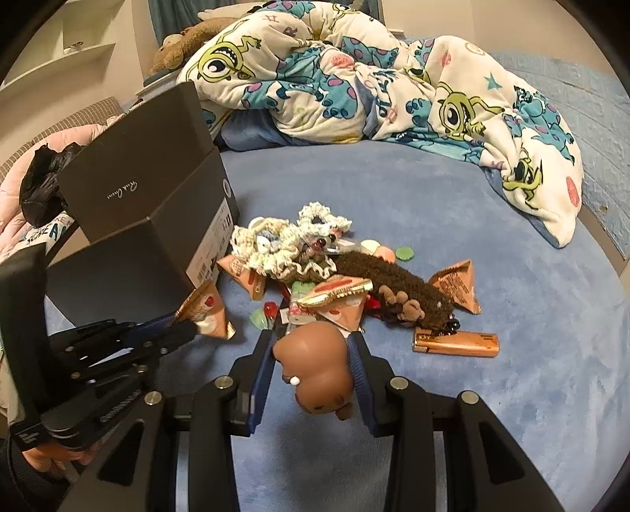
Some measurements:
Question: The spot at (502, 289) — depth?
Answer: 0.193 m

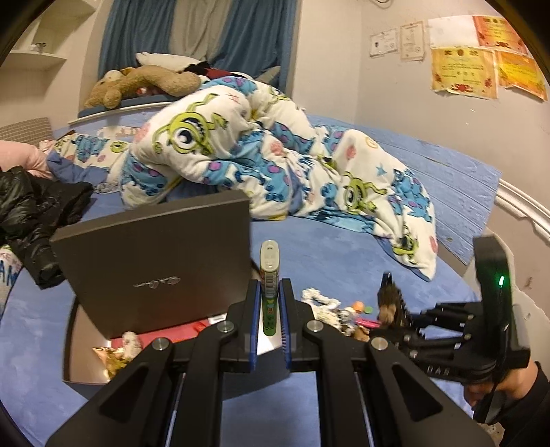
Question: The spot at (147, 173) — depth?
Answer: 0.587 m

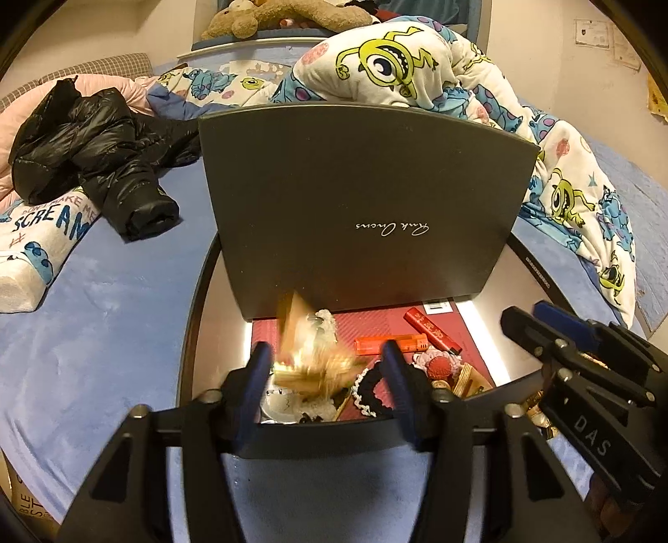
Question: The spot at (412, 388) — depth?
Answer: 0.079 m

